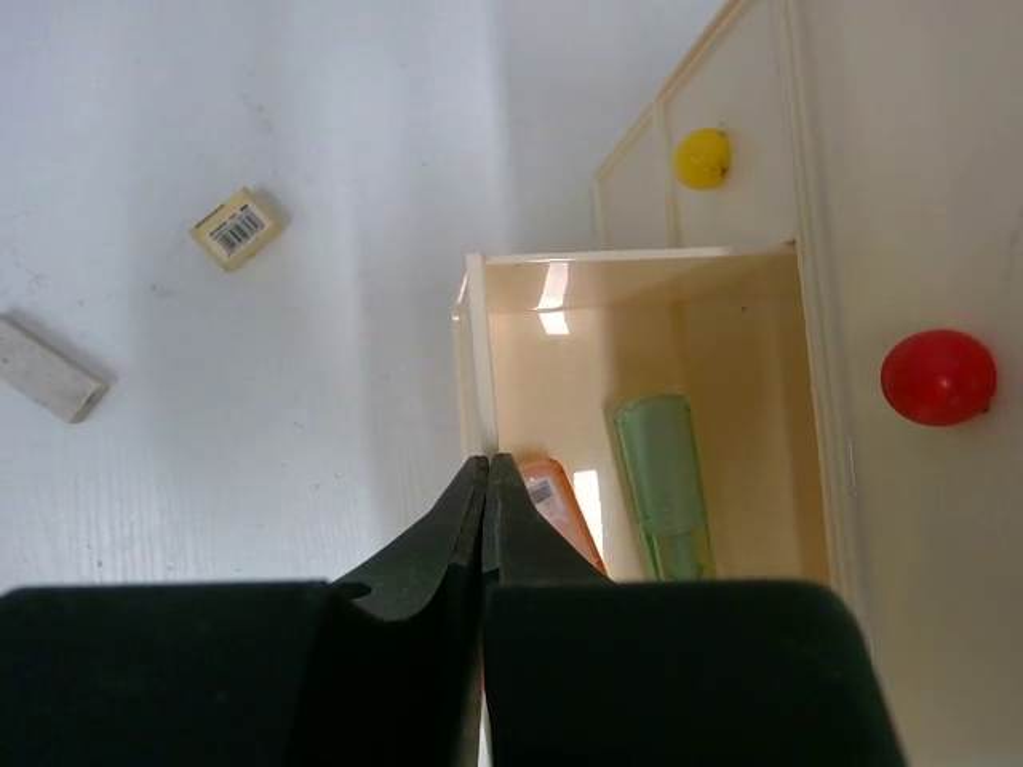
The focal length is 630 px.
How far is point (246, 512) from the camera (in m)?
0.285
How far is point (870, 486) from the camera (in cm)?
14.9
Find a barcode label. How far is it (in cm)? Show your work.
Location: (243, 224)
Edge pixels: (219, 245), (259, 212)
Span in the image = sqrt((259 - 219)^2 + (245 - 212)^2) = 52 px
Physical span ≈ 2.3 cm
Depth = focal length * physical span / span in the image = 630 * 2.3 / 52 = 27.9 cm
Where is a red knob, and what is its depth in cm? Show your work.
Location: (939, 376)
Edge pixels: (939, 329), (939, 425)
Span in the image = 425 - 329 = 96 px
Physical span ≈ 1.9 cm
Depth = focal length * physical span / span in the image = 630 * 1.9 / 96 = 12.5 cm
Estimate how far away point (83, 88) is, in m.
0.278
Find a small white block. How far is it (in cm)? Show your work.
Location: (34, 366)
Edge pixels: (26, 394), (55, 350)
Span in the image = sqrt((55 - 26)^2 + (394 - 350)^2) = 53 px
Physical span ≈ 2.2 cm
Depth = focal length * physical span / span in the image = 630 * 2.2 / 53 = 26.2 cm
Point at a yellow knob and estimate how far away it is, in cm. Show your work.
Location: (700, 158)
Edge pixels: (702, 130), (702, 189)
Span in the image = 189 - 130 = 59 px
Physical span ≈ 1.8 cm
Depth = focal length * physical span / span in the image = 630 * 1.8 / 59 = 19.2 cm
